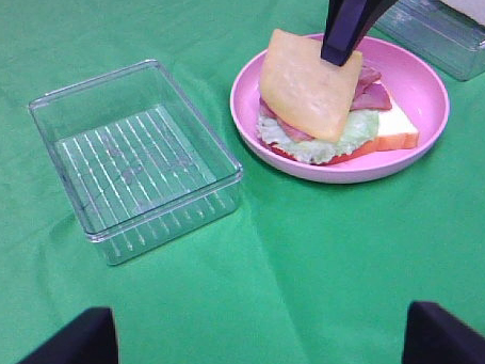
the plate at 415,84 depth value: 54 centimeters
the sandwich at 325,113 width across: 10 centimeters
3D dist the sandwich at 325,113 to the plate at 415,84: 13 centimeters
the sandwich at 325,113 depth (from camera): 47 centimeters
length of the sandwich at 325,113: 15 centimeters
